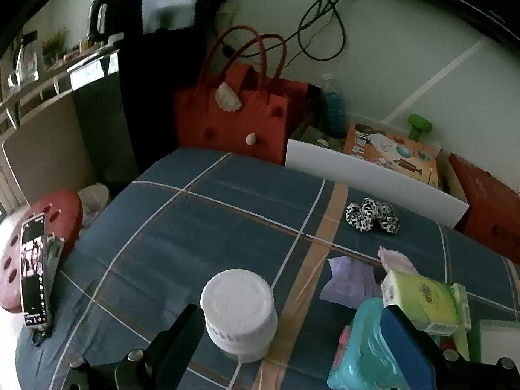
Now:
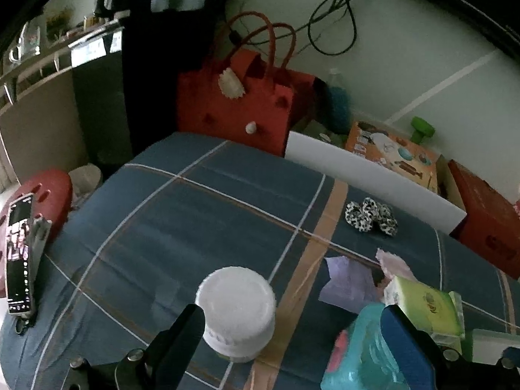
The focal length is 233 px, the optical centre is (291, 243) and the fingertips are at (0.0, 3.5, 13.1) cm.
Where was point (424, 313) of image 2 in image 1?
[419, 305]
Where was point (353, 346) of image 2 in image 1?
[352, 340]
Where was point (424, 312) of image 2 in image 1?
[419, 303]
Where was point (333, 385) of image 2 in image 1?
[337, 380]
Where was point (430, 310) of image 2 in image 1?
[426, 300]
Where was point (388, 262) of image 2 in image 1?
[389, 259]
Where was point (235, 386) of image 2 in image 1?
[244, 385]
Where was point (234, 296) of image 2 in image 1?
[235, 295]
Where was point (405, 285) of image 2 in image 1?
[400, 278]
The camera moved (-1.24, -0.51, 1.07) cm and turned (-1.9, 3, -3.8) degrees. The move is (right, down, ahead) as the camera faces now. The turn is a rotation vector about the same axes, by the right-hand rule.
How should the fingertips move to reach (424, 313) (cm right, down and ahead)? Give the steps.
Same point in image 1: (419, 305)
Lens distortion: too large to triangulate
Estimated depth ~ 14.1 cm
Right of the camera ~ 9.5 cm
Down from the camera ~ 5.0 cm
Offset = (right, down, depth) - fingertips = (9.5, 5.0, 14.1) - (0.0, 3.5, 13.1) = (9.5, 1.5, 1.0) cm
Would the fingertips close on that exact spot? no
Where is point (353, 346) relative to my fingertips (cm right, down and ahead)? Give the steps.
Same point in image 1: (352, 340)
Lens distortion: large, but it has little effect on this depth
Corrected for the turn = (352, 340) rotated by (1.9, -3, 3.8) degrees = (332, 333)
Disparity in x = 332 - 353 = -21 px
Pixels from centre = 332 - 291 = 41 px
Depth = (focal length * move right - pixels from centre * move ahead) / disparity = (233 * (-1.24) - 41 * 1.07) / (-21) = (-288.92 - 43.87) / (-21) = -332.79 / (-21) = 15.8 cm
Right of the camera ~ 4.7 cm
Down from the camera ~ 7.8 cm
Offset = (right, down, depth) - fingertips = (4.7, 7.8, 15.8) - (0.0, 3.5, 13.1) = (4.7, 4.3, 2.7) cm
Would the fingertips close on that exact spot? no
